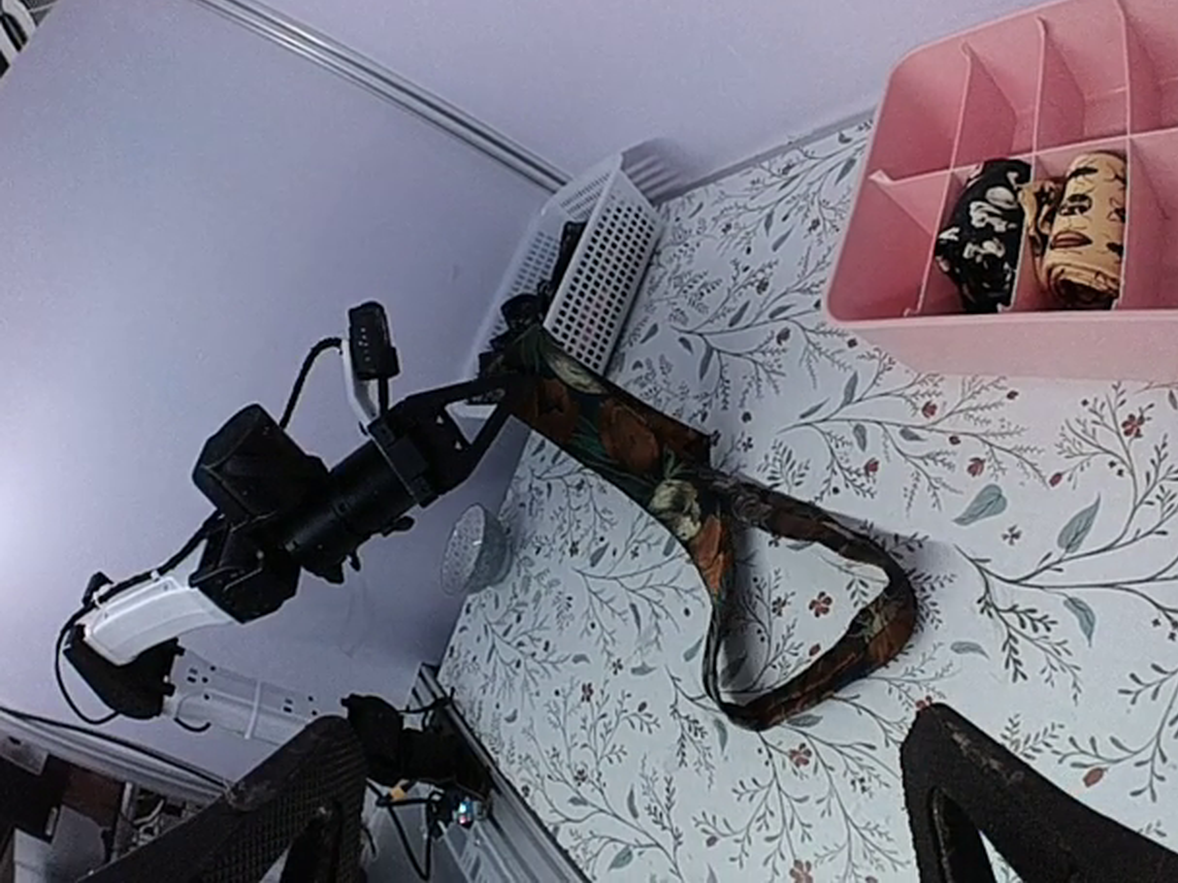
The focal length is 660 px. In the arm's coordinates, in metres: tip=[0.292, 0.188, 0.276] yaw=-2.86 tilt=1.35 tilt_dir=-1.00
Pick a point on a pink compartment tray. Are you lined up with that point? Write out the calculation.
Pink compartment tray: pixel (1128, 68)
Going straight down, the gripper lands at: (1100, 776)
Gap right in the image: about 0.211 m
Gap up in the image: about 0.283 m
Image right, in the arm's axes = (cos(yaw), sin(yaw)) = (cos(-2.86), sin(-2.86)) = (-0.961, -0.278)
Image up, in the arm's axes = (-sin(yaw), cos(yaw)) = (0.278, -0.961)
Move = gap right * image right + gap up * image up = 0.211 * (-0.961, -0.278) + 0.283 * (0.278, -0.961) = (-0.124, -0.331) m
Target = tip + move = (0.292, 0.188) + (-0.124, -0.331) = (0.168, -0.143) m
Distance to move = sqrt((-0.124)^2 + (-0.331)^2) = 0.353 m
Lined up (within 0.02 m)? 0.353 >= 0.02, so no
